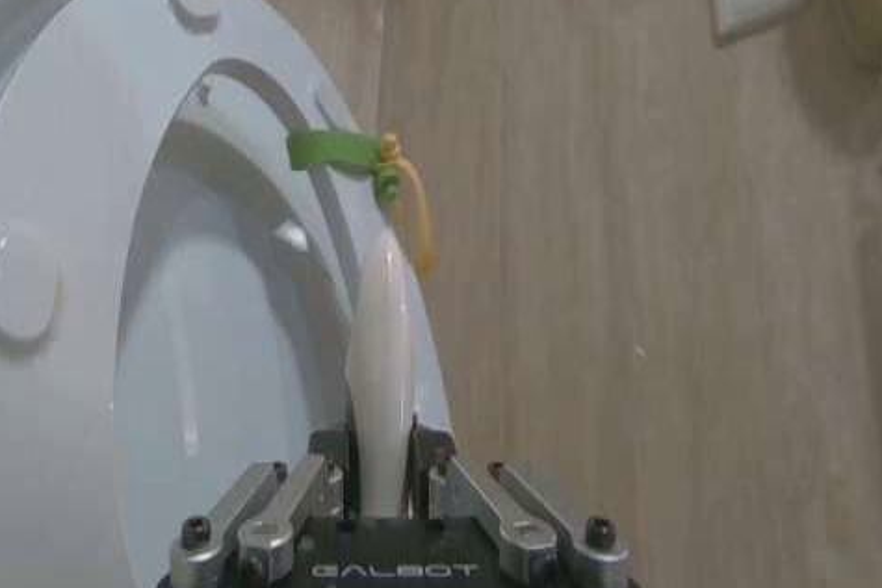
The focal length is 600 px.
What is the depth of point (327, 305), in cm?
49.1
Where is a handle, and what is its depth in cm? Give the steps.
Location: (383, 366)
Edges: (348, 374), (415, 374)
Size in pixels = 415 - 348 = 67 px
Physical size ~ 2.1 cm
Depth = focal length * physical size / size in pixels = 600 * 2.1 / 67 = 18.8 cm
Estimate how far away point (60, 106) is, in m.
0.321
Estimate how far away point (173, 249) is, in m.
0.453
